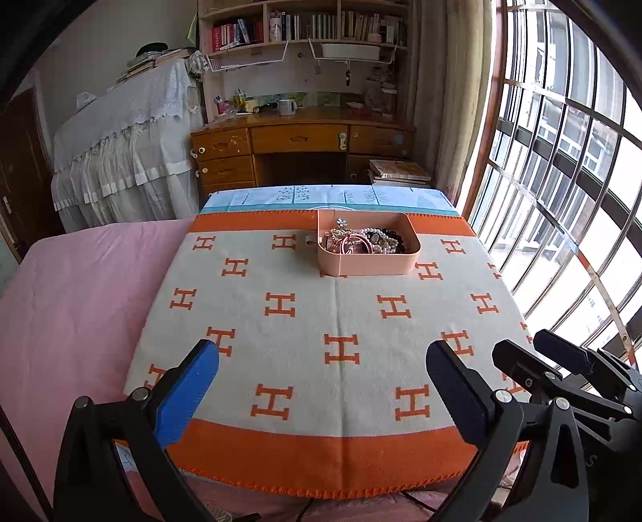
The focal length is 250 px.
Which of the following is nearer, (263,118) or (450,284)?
(450,284)

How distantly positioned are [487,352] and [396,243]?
255 millimetres

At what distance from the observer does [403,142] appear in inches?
42.45

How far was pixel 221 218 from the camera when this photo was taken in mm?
539

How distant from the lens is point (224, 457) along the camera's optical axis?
212mm

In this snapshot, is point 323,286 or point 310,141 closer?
point 323,286

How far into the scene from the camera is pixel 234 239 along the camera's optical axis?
481 mm

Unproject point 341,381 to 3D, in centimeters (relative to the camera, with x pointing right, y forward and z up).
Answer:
(2.7, 28.6, -13.5)

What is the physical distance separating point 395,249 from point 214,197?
0.494 m

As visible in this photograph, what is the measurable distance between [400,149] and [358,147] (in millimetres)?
216

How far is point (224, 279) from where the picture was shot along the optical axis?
0.405m

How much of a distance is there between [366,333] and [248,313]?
6.92 inches

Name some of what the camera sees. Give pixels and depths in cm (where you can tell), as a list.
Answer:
- wooden desk [301,140]: 110.6 cm
- white lace cover [128,140]
- pink rectangular tray [371,267]: 39.5 cm
- pink bed [80,301]

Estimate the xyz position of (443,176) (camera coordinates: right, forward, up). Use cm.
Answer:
(47.7, 81.7, 37.0)

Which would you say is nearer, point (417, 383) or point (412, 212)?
point (417, 383)

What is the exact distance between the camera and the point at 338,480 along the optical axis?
0.198 m

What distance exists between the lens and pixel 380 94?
1.119 metres

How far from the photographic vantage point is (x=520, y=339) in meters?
0.301
